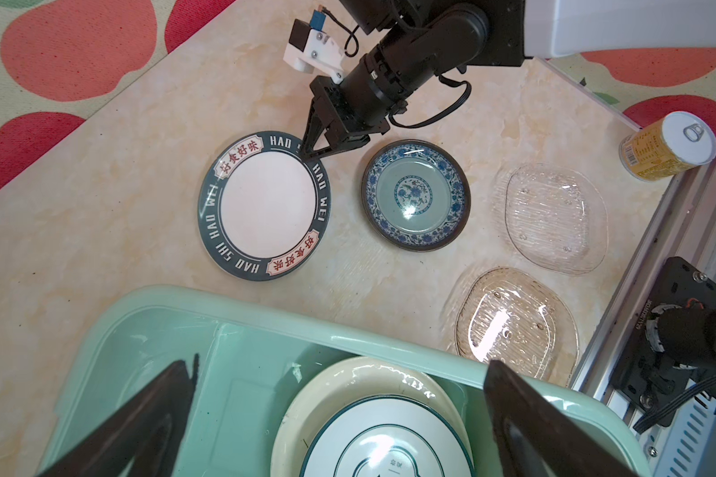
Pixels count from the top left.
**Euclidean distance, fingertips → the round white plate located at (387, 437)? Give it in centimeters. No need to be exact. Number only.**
28

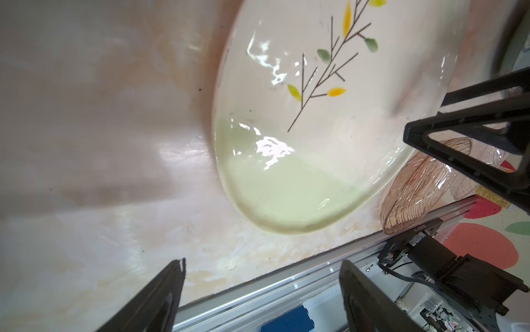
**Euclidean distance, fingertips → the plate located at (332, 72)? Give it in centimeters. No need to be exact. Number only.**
12

